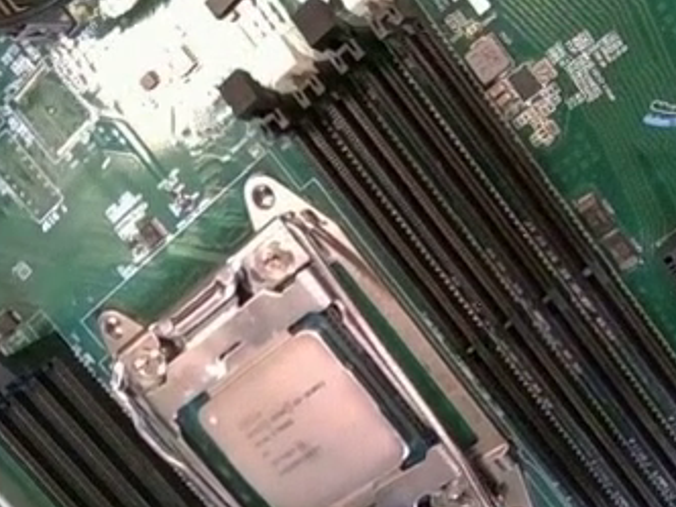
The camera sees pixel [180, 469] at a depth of 8.5 inches.
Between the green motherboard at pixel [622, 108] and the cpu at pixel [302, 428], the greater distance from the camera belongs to the cpu.
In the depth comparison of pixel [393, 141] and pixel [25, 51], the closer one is pixel [393, 141].
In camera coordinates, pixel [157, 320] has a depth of 8.1 inches.
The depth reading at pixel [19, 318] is 8.7 inches.
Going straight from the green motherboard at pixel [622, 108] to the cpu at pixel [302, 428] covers 4.0 inches.
